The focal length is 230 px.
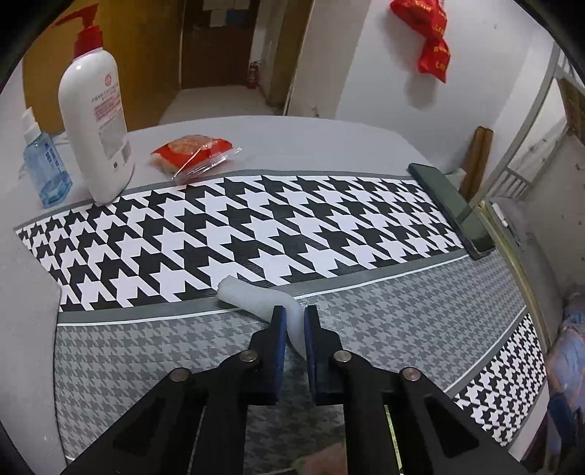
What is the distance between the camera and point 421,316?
15.1 cm

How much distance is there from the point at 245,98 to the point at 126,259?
117.06 inches

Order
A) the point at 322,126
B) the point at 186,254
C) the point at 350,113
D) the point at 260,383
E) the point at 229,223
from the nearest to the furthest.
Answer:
1. the point at 260,383
2. the point at 186,254
3. the point at 229,223
4. the point at 322,126
5. the point at 350,113

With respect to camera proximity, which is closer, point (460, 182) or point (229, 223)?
point (229, 223)

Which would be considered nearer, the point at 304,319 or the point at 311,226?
the point at 304,319

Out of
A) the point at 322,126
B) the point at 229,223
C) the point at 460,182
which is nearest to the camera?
the point at 229,223

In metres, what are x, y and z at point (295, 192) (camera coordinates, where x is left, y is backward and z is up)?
(-0.001, -0.202, 0.058)

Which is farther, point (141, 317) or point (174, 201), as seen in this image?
point (174, 201)

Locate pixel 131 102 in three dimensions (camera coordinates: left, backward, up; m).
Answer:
(1.140, -0.989, 1.065)

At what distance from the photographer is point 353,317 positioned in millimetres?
143

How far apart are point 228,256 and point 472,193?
2245 millimetres

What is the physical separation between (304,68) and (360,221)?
1.684m

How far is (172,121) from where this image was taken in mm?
1732

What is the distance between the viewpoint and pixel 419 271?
17.7cm

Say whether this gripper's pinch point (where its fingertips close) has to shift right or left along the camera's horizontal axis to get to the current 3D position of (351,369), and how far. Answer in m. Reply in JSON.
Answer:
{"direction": "right", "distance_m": 0.021}

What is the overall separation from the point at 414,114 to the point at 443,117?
0.299 meters

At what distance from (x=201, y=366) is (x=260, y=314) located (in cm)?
4.7

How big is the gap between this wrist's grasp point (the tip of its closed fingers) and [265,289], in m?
0.022

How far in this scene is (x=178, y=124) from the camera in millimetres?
252

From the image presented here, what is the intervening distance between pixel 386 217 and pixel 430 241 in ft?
0.181

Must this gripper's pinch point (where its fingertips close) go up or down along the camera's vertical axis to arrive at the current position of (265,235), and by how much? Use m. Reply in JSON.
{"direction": "up", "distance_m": 0.049}

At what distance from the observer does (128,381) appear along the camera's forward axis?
0.294 feet

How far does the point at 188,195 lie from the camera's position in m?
0.177

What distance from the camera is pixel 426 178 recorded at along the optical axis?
261 millimetres

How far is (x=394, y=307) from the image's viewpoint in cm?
15.2

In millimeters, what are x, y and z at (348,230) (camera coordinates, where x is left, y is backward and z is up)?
(-46, -187, 20)

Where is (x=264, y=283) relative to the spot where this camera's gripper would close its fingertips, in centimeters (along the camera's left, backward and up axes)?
(1.9, -1.5, 1.6)
